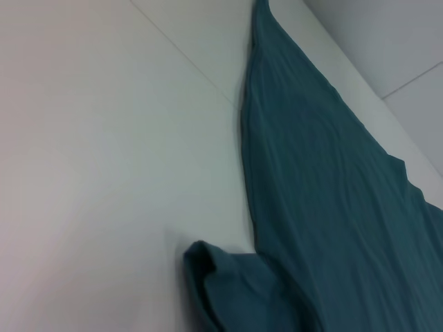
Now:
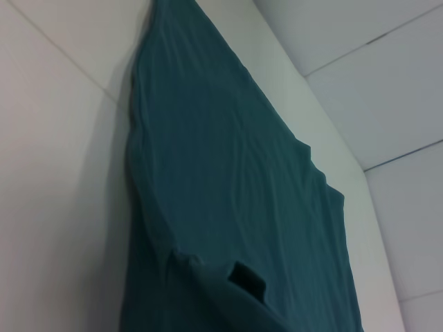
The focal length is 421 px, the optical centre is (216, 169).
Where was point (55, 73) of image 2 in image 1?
[194, 85]
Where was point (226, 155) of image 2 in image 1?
[332, 164]
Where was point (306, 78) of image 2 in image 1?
[385, 100]
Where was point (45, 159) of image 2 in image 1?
[200, 153]
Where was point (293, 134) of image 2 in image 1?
[384, 150]
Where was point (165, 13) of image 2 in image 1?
[263, 38]
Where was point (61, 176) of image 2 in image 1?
[213, 167]
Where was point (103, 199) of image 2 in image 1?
[245, 191]
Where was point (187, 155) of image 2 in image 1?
[301, 160]
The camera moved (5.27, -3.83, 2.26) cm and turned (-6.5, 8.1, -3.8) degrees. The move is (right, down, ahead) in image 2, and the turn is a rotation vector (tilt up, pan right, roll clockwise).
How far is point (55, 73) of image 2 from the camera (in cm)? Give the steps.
Match in image 1: (194, 85)
Lens distortion: small
With the camera's turn undone = (194, 85) rotated by (6.5, -8.1, 3.8) degrees = (139, 29)
Parallax in x = 139 - 55 = 84 px
Pixels from centre = 139 - 216 = -77 px
Depth = (focal length × move right - pixels from centre × move ahead) / parallax = (421 × 5.27 - (-77) × 2.26) / 84 = (2218.67 - (-174.02)) / 84 = 2392.69 / 84 = 28.5 cm
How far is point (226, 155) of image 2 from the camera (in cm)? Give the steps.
Match in image 1: (332, 164)
Lens distortion: small
With the camera's turn undone = (332, 164) rotated by (6.5, -8.1, 3.8) degrees = (272, 122)
Parallax in x = 272 - 226 = 46 px
Pixels from centre = 272 - 216 = 56 px
Depth = (focal length × move right - pixels from centre × move ahead) / parallax = (421 × 5.27 - 56 × 2.26) / 46 = (2218.67 - 126.56) / 46 = 2092.11 / 46 = 45.5 cm
